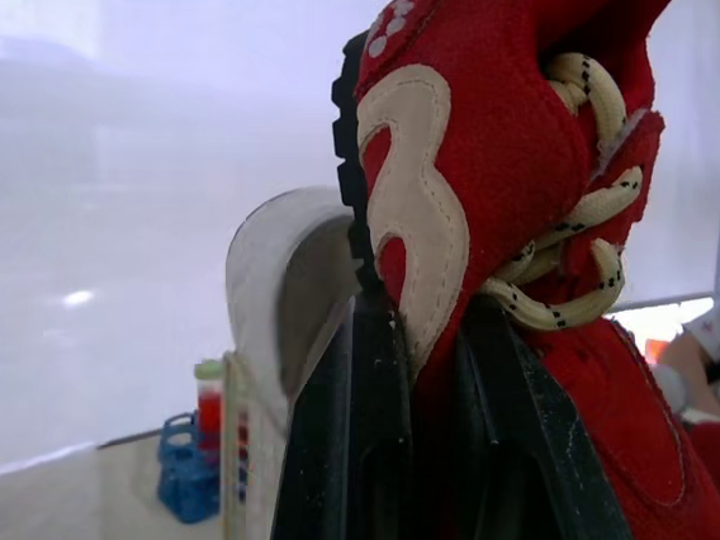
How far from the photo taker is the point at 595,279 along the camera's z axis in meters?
0.082

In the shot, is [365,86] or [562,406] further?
[365,86]

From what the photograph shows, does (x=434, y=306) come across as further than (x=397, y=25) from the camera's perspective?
No

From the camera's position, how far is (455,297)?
0.236ft

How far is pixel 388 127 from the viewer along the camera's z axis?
0.295 feet

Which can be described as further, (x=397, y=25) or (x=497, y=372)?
(x=397, y=25)

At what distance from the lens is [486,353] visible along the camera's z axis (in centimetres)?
6.7

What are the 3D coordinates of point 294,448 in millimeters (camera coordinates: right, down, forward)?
(-8, 22, 61)

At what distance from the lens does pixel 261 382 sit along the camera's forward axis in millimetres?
265

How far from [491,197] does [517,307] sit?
0.018 meters

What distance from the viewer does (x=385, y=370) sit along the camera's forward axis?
6.5 cm

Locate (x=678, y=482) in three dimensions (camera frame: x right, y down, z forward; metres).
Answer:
(0.060, 0.040, 0.092)

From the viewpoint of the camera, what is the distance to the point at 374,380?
0.064 metres

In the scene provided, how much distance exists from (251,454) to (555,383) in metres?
0.261

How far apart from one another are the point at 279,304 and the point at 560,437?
0.641 ft

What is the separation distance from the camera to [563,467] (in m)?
0.059

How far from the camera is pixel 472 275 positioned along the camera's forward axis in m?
0.072

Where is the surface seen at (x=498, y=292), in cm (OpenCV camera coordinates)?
(2.1, 0.3, 7.6)

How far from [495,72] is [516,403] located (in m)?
0.047

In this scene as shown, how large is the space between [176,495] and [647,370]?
0.493 m

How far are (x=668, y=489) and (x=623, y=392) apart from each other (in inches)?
0.78
